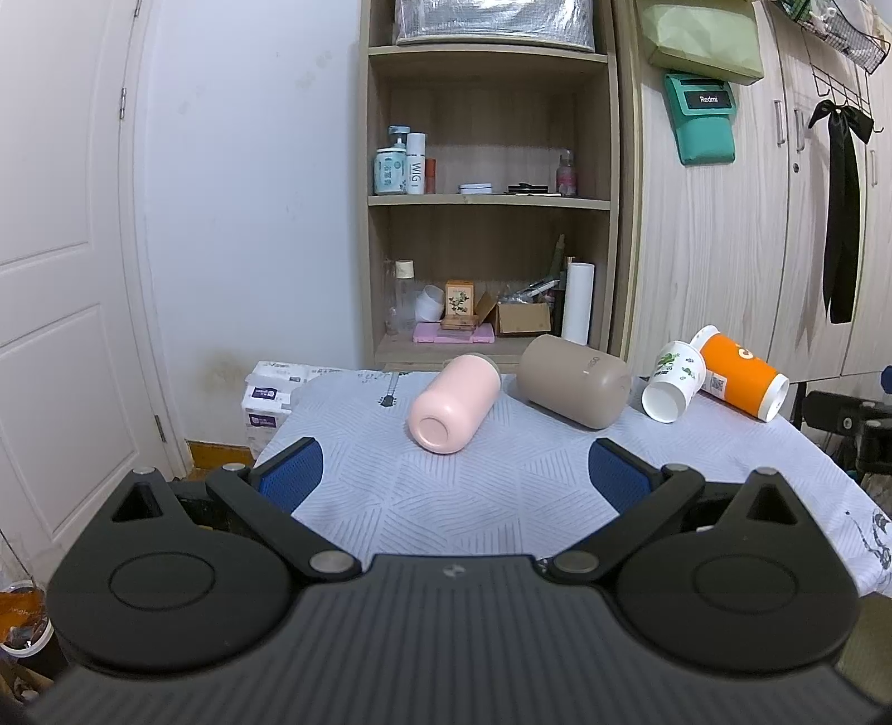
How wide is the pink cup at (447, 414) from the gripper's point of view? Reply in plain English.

To grasp the pink cup at (447, 414), the gripper must open about 5.7 cm.

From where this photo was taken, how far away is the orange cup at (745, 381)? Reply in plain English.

The depth of the orange cup at (745, 381) is 40.0 cm.

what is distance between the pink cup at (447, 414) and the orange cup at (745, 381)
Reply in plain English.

A string stretched from the pink cup at (447, 414) to the orange cup at (745, 381) would measure 35.5 cm.

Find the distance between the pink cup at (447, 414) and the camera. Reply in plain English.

The picture puts the pink cup at (447, 414) at a depth of 34.2 cm.

